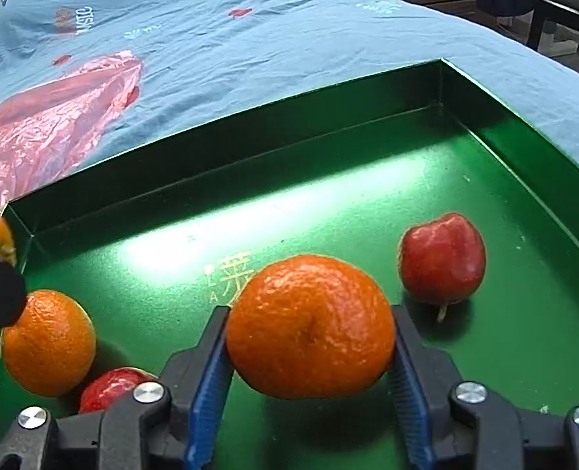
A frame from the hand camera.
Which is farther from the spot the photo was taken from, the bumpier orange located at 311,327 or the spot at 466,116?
the spot at 466,116
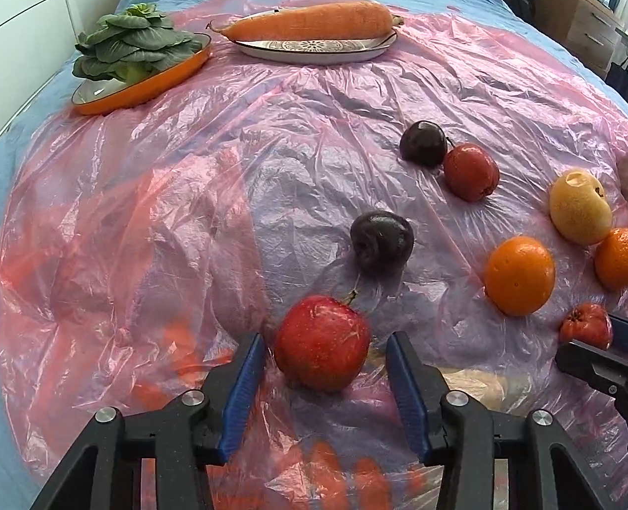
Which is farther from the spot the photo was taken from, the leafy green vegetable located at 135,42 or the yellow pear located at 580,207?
the leafy green vegetable
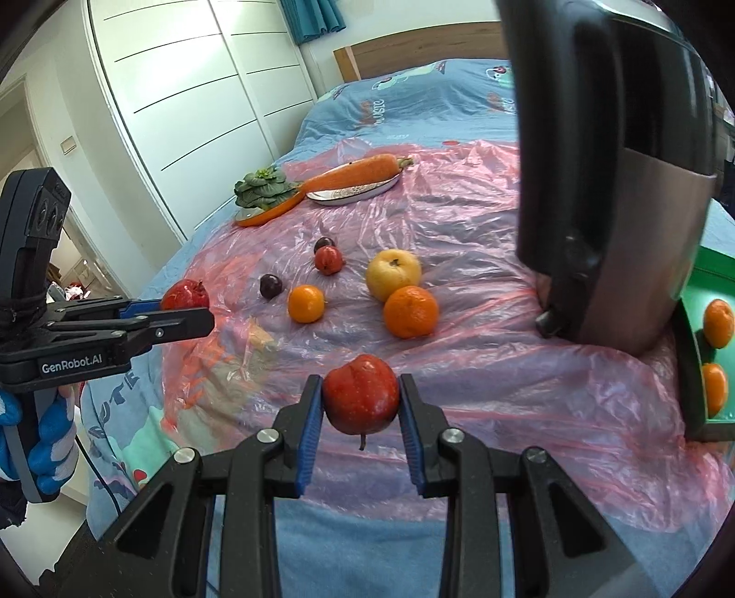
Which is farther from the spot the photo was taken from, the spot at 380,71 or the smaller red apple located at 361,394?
the spot at 380,71
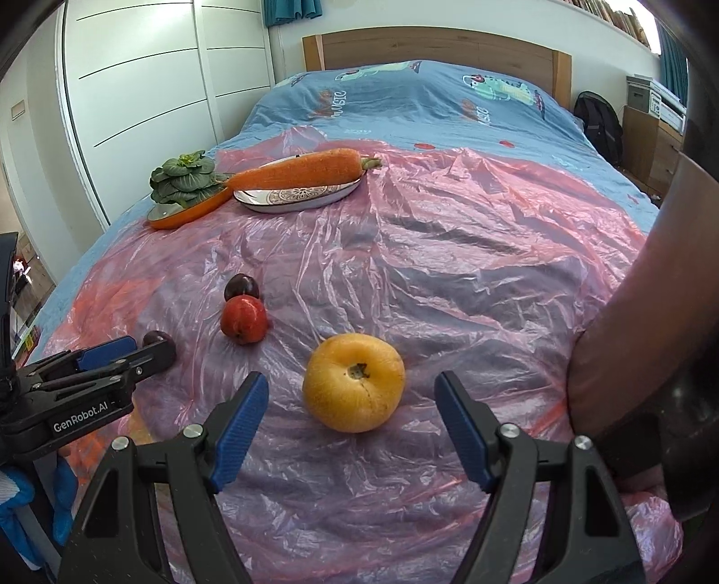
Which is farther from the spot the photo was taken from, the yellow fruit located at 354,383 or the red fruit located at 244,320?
the red fruit
